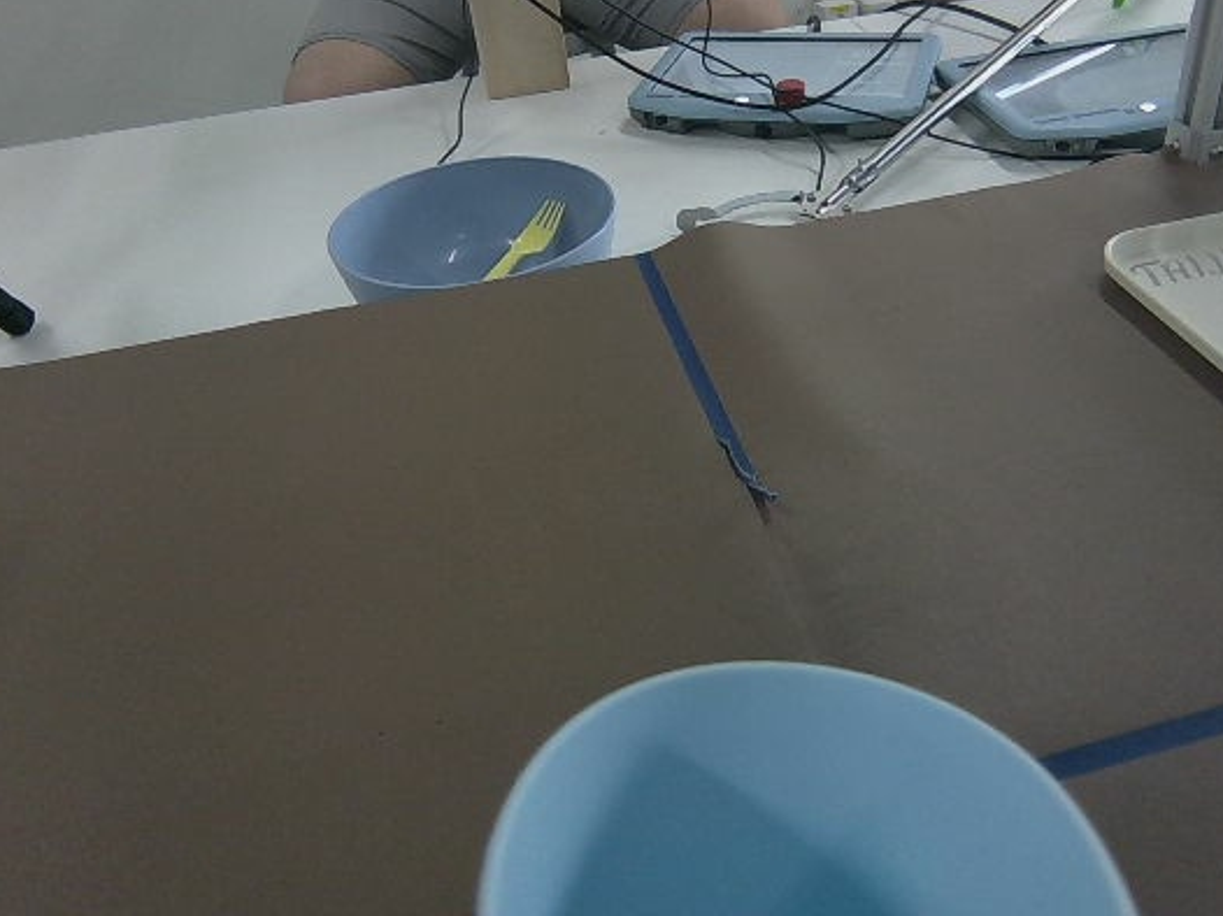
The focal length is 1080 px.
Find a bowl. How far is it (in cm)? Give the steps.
Location: (433, 229)
Edge pixels: (328, 248), (611, 196)
Apparent size = sqrt((611 - 328)**2 + (248 - 196)**2) = 288 px
Physical size ~ 19.6 cm
Depth = focal length * physical size / apparent size = 1080 * 19.6 / 288 = 73.5 cm
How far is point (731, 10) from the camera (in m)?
1.32
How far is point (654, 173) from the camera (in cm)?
100.2
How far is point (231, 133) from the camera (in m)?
1.16
